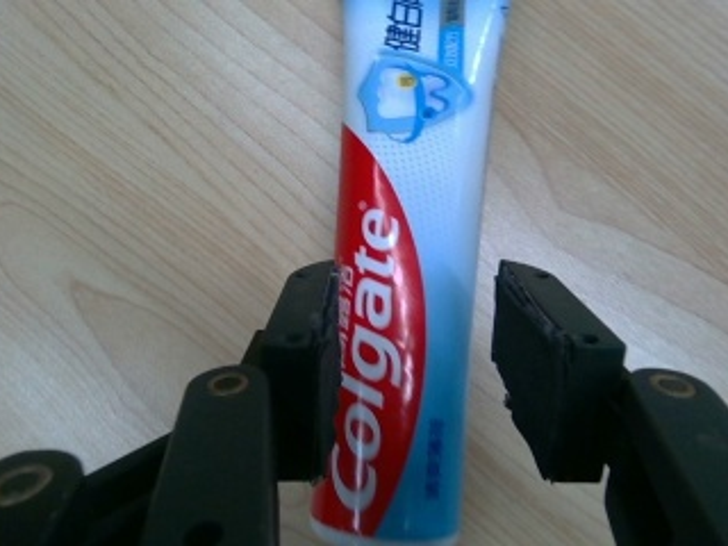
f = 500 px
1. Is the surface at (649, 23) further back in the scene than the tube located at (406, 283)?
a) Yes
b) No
a)
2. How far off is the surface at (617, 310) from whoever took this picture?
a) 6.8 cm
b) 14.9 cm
b)
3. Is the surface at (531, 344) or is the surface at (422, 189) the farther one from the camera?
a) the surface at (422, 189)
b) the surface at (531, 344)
a)
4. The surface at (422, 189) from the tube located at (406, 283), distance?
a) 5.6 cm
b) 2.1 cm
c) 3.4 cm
c)
